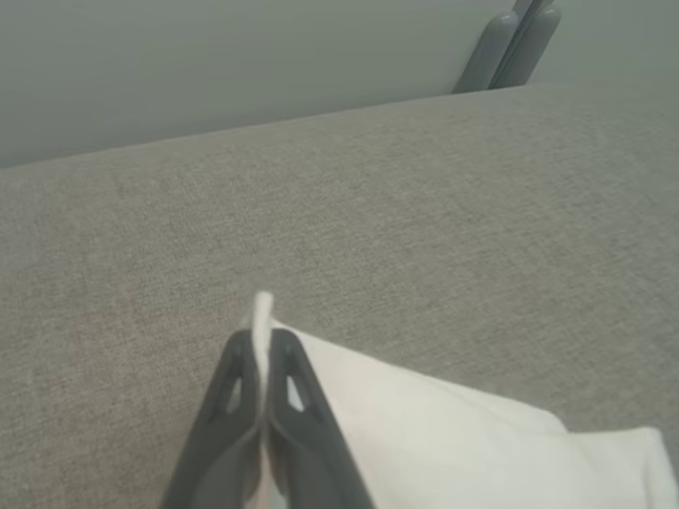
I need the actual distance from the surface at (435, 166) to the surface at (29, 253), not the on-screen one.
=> 168 millimeters
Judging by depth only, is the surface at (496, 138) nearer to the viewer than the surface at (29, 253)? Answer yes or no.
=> No
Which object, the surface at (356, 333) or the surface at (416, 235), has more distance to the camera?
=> The surface at (416, 235)
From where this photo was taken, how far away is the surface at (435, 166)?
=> 240 millimeters
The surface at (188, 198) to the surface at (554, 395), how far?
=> 143 millimeters
